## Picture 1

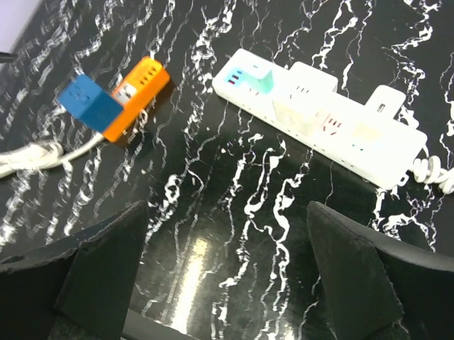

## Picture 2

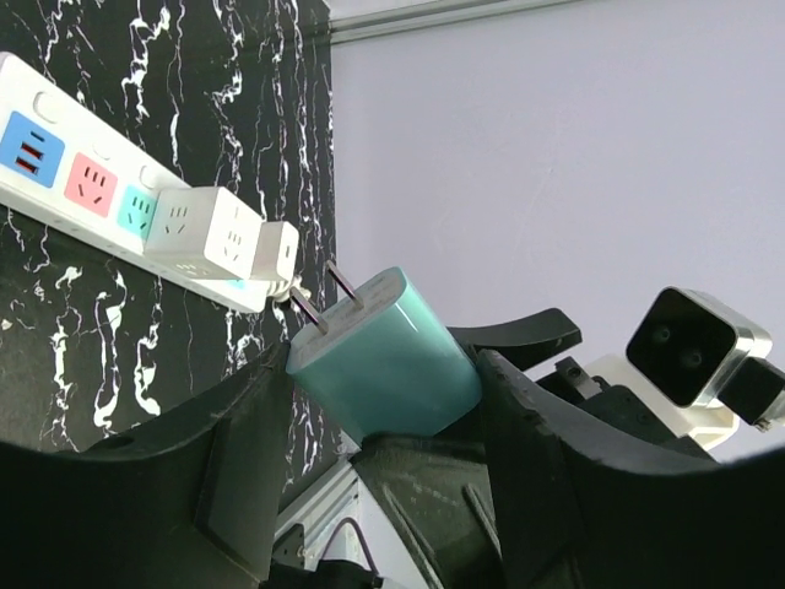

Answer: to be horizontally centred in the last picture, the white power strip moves right.
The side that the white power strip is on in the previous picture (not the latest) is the right.
